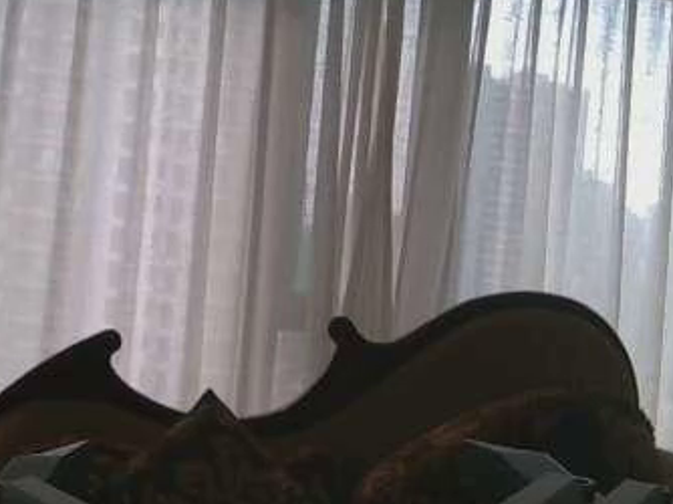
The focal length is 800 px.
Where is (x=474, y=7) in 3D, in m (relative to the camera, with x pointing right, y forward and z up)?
(0.441, 2.671, 0.800)

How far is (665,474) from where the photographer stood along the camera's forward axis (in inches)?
70.15

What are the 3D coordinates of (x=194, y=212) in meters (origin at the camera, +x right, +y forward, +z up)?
(-0.433, 2.367, 0.120)

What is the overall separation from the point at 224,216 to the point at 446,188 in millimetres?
734

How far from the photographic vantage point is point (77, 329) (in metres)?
2.25

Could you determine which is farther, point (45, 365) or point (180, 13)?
point (180, 13)

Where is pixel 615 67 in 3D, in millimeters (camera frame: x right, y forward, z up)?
(927, 2802, 620)

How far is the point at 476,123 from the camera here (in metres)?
2.66

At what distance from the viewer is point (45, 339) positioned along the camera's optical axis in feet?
7.30

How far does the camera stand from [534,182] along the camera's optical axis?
2714 mm

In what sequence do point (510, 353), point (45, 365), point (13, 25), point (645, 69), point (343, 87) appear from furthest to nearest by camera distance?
point (645, 69) > point (343, 87) > point (13, 25) > point (510, 353) > point (45, 365)

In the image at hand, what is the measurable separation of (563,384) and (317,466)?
657mm

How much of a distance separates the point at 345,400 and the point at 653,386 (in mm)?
1385

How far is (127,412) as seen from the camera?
1692mm

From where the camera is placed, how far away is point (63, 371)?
1688mm

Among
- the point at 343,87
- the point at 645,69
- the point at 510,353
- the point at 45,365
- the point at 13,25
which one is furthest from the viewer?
the point at 645,69

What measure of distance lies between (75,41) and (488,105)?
1.33 meters

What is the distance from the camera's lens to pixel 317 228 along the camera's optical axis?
2.48 meters

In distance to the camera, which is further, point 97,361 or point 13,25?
point 13,25

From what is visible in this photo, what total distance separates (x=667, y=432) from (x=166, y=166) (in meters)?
1.89

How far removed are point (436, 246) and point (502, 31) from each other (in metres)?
0.75

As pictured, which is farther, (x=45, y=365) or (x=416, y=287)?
(x=416, y=287)

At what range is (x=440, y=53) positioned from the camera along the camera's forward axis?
8.633ft
